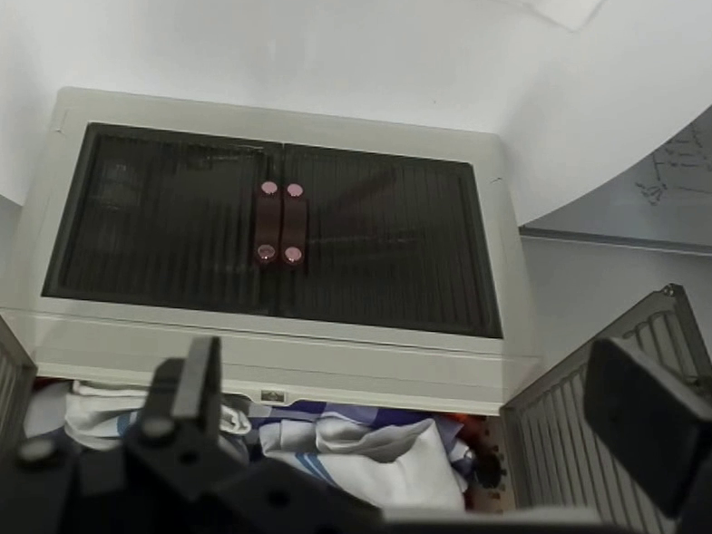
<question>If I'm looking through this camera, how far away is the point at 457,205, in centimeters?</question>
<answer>65.1 cm</answer>
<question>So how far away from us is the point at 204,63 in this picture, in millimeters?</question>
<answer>619 mm</answer>
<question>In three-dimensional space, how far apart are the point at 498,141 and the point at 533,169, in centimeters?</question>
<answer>7.4 cm</answer>
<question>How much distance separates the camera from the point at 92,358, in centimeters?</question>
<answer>49.2 cm</answer>
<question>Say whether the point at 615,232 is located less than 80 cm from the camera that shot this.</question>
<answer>no</answer>
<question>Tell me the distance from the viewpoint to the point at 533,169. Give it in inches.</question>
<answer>30.0 in</answer>
